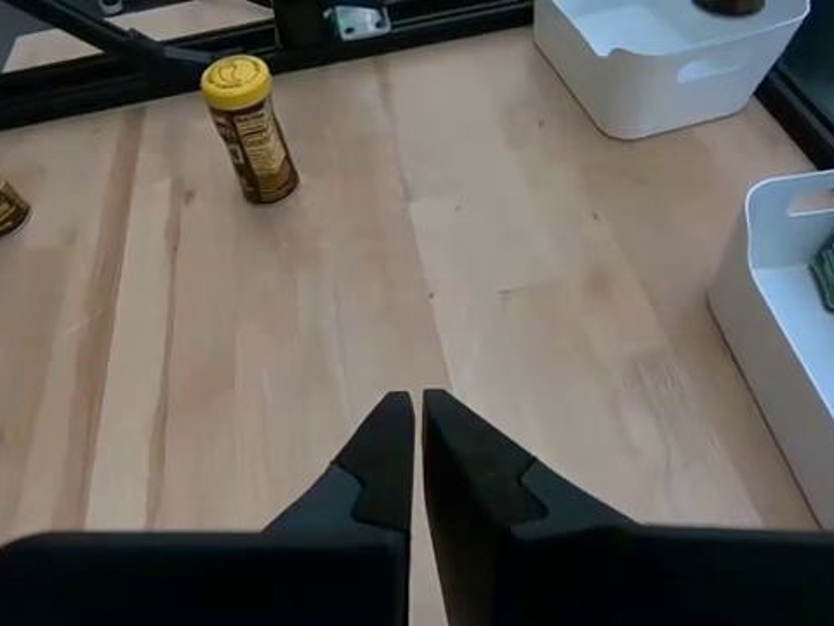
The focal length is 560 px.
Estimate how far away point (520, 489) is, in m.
0.066
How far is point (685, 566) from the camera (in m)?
0.035
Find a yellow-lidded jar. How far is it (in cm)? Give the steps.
Location: (237, 84)
Opposite edges: (228, 58), (275, 200)
Span in the image = √((275 − 228)² + (200 − 58)²) = 150 px
Actual span ≈ 11.1 cm
Depth = focal length × actual span ÷ span in the image = 560 × 11.1 ÷ 150 = 41.4 cm
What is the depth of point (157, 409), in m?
0.375
